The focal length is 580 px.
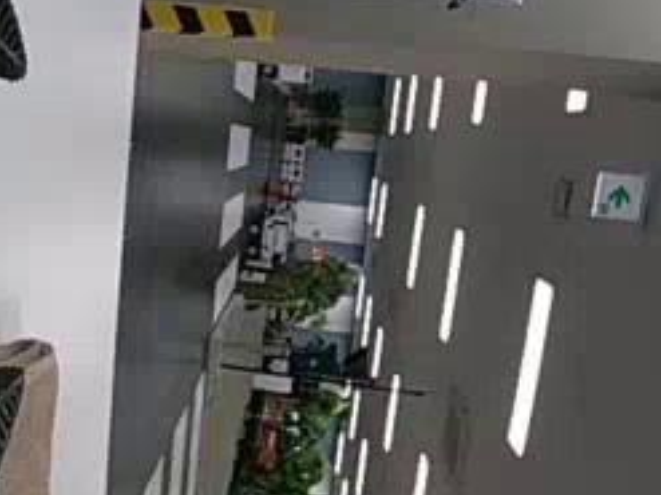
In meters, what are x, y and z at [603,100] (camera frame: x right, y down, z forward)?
(1.636, -0.899, 3.706)

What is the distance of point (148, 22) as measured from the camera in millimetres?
2007

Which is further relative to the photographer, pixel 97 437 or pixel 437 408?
pixel 437 408

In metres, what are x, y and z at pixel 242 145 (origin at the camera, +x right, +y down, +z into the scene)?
(-1.180, -1.346, 7.541)

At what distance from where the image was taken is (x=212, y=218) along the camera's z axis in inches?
241.86

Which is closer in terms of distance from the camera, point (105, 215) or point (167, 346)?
point (105, 215)

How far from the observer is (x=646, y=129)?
3.225m

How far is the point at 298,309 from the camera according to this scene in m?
9.307

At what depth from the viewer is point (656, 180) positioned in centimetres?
308.5

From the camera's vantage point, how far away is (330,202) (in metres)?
12.184

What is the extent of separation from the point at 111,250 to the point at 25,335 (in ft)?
0.552

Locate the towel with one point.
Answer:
[33, 466]

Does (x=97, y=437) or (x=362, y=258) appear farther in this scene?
(x=362, y=258)

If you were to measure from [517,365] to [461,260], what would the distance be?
200.7 centimetres

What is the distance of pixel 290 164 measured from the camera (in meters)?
12.083

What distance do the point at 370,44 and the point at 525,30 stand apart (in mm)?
517

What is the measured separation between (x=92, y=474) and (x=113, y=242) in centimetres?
25.8

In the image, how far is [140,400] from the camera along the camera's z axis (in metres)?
4.120
